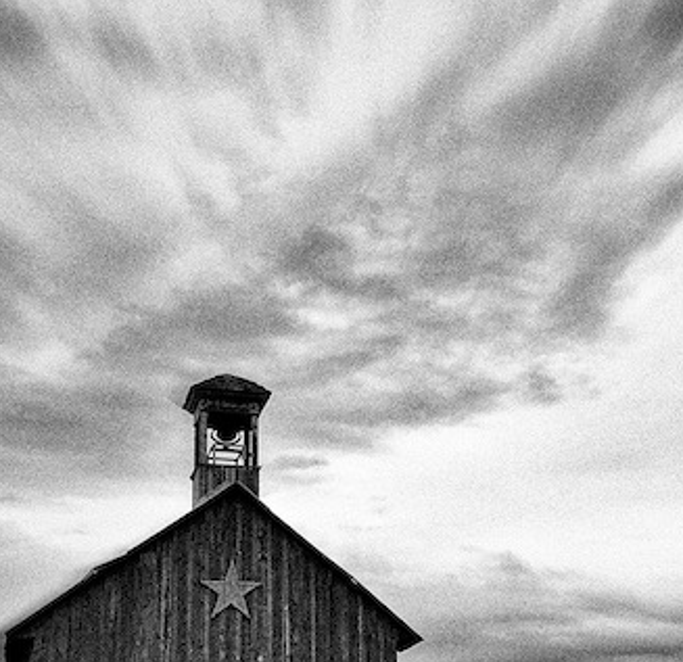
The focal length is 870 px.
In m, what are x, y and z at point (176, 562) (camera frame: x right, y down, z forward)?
(-4.25, 6.07, 22.53)

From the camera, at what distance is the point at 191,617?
2201 cm

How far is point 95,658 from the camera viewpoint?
69.3 ft

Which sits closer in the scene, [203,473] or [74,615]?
[74,615]

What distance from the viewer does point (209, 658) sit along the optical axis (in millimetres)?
21740

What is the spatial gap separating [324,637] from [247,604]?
2.24 m

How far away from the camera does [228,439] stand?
26134mm

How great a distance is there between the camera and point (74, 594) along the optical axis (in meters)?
21.4

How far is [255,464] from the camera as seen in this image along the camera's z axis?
2577cm

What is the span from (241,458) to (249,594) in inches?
181

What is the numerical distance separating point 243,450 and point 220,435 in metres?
0.83

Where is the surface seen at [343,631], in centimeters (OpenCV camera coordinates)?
(3, 812, 2275)

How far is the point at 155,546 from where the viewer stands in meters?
22.5

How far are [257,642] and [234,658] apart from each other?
27.6 inches

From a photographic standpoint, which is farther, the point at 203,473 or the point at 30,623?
the point at 203,473

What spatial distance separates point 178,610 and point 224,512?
9.09 feet

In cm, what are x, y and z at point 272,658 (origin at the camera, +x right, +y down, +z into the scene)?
(-181, 855, 2206)

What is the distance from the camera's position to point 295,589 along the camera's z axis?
75.1ft

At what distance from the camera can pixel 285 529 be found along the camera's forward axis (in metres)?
23.3

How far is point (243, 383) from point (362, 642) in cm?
839
